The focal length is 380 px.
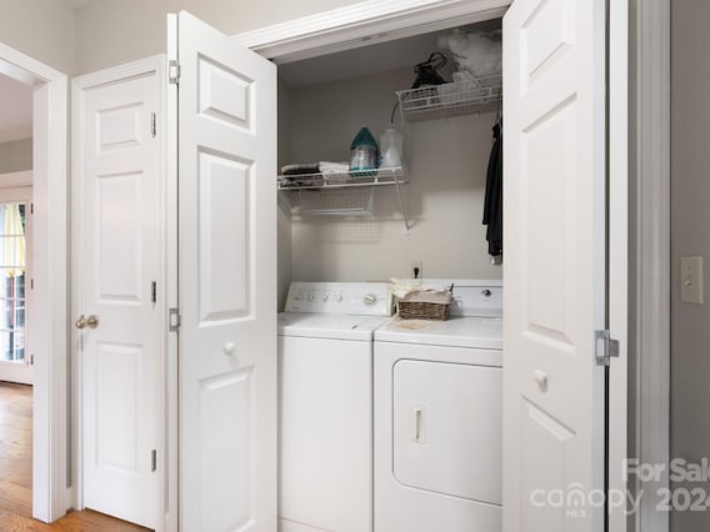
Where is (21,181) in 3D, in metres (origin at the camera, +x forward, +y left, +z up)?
(3.97, 3.48, 0.88)

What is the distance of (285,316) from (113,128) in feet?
4.13

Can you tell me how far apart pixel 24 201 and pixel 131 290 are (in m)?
3.42

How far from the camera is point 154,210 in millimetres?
1742

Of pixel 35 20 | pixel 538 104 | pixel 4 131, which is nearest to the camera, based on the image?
pixel 538 104

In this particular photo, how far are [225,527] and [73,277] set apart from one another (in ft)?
4.50

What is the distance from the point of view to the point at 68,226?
1.86 m

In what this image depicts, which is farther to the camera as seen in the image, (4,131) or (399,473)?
(4,131)

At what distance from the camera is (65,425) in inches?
72.8

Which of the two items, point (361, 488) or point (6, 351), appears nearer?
point (361, 488)

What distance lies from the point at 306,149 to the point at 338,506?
2.06m

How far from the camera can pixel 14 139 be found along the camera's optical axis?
4.02 metres

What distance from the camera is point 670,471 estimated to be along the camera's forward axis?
1004mm

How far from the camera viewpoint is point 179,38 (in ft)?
4.01

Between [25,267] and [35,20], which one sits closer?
[35,20]

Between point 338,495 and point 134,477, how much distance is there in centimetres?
99

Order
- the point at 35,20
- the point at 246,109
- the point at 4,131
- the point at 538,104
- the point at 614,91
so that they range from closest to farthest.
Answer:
the point at 614,91
the point at 538,104
the point at 246,109
the point at 35,20
the point at 4,131

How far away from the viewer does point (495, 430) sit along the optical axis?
1.43m

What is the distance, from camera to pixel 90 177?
187 cm

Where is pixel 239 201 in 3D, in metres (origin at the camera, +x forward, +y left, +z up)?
(1.45, 0.44, 0.24)

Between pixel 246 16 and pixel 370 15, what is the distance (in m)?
0.56

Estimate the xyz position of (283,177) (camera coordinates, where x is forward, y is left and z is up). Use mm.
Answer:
(2215, 417, 510)

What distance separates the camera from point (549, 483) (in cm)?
106
